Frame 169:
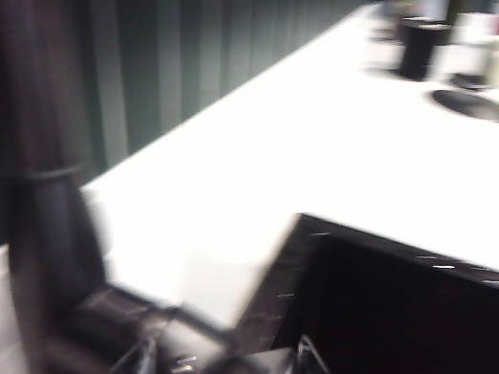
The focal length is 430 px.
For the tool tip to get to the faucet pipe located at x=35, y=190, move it 6.6 cm left, 0.9 cm up and 5.7 cm forward.
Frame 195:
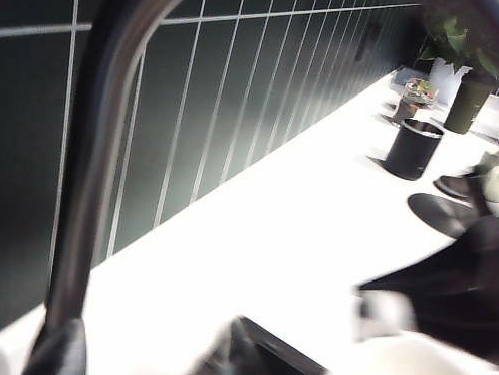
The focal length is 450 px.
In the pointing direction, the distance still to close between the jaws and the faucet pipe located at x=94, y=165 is 12.5 cm.
